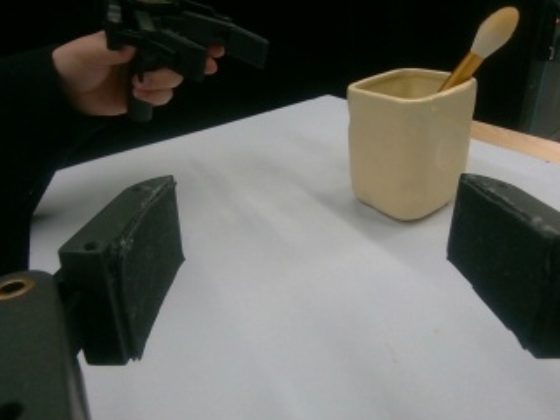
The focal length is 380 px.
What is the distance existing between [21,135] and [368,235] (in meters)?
0.323

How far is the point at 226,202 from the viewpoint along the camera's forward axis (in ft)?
1.333

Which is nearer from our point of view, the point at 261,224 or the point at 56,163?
the point at 261,224

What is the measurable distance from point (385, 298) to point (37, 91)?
346 mm

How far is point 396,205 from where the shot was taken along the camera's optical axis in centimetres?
31.9

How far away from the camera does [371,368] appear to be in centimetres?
21.5

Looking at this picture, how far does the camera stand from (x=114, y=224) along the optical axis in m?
0.079

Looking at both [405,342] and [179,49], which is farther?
[179,49]

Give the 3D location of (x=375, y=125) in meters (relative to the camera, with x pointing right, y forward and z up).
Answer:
(0.076, 0.302, 0.068)

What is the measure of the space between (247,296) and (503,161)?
0.316 meters

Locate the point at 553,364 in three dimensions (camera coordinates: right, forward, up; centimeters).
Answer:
(14.9, 20.2, -8.4)

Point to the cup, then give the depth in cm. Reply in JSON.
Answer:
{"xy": [410, 139], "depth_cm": 28.4}

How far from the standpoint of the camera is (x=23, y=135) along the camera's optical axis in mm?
348

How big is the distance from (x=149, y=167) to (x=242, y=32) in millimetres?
251

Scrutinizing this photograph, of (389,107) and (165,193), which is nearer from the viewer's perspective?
(165,193)

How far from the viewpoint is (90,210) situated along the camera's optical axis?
1.412ft

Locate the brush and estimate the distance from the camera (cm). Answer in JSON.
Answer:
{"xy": [478, 48], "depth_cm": 28.9}

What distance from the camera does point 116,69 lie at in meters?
0.359

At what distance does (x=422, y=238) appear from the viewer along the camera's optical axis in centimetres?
31.1
